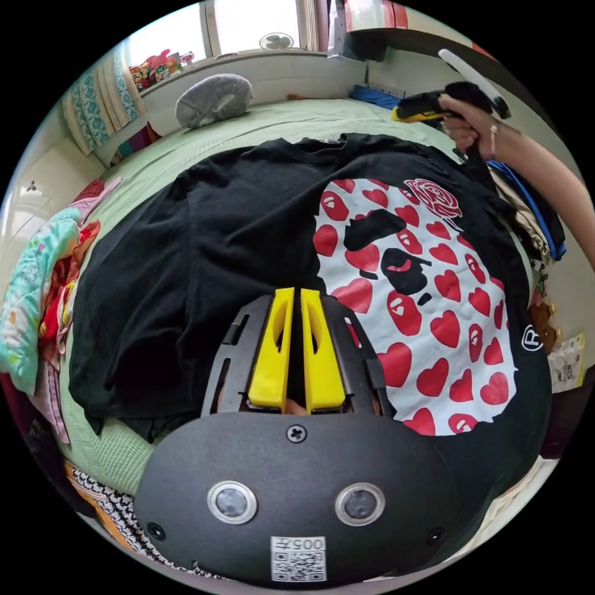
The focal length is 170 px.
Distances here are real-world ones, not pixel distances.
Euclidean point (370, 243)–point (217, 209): 22 centimeters
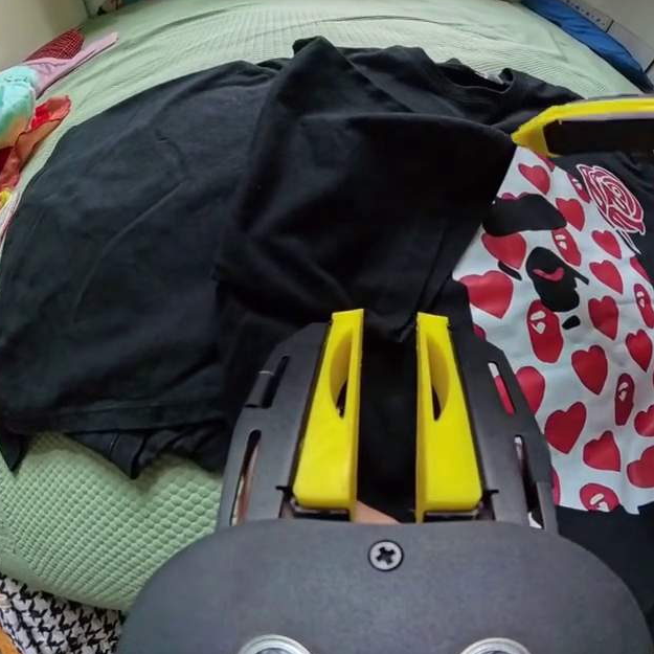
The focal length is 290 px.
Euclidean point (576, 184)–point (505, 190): 13 centimeters
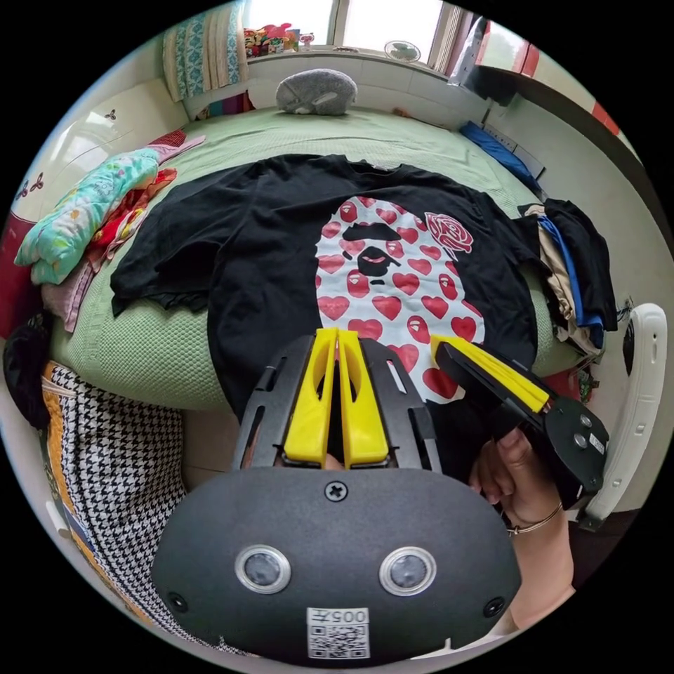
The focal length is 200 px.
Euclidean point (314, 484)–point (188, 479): 103 centimeters
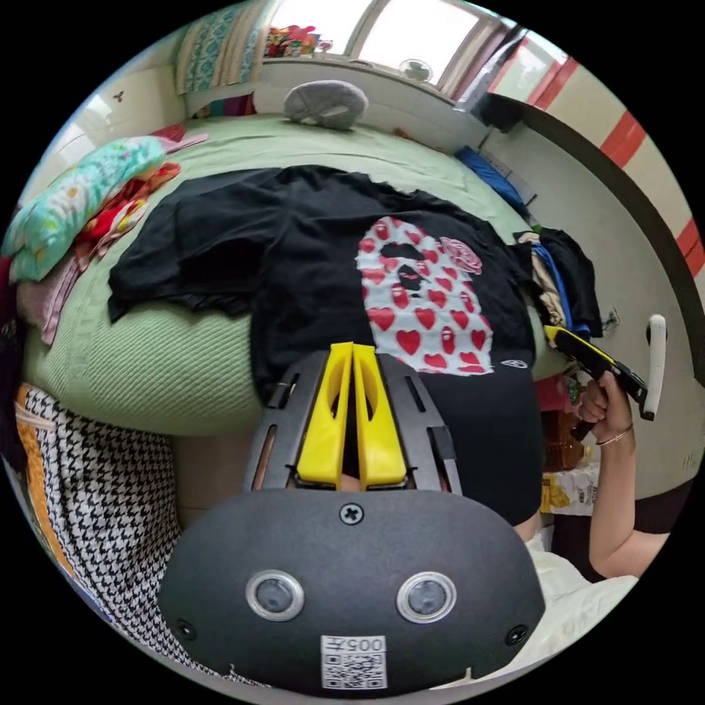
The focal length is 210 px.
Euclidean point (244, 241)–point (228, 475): 73 centimeters
